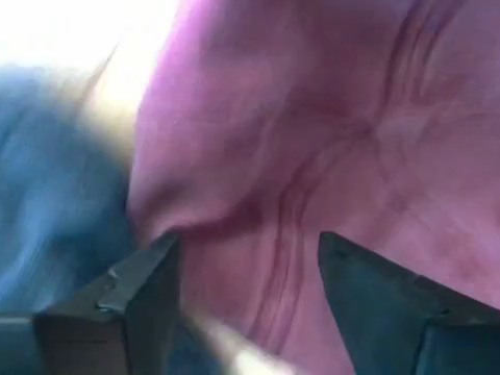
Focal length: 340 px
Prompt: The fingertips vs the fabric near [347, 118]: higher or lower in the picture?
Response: In the picture, the fingertips appear lower than the fabric near [347, 118].

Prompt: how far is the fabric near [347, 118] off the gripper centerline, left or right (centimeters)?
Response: Close to 3.6cm to the right.

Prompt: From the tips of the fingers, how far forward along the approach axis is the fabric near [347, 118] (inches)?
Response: 1.3in.

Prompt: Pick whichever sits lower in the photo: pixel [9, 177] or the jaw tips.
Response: In the photo, the jaw tips appear lower than pixel [9, 177].

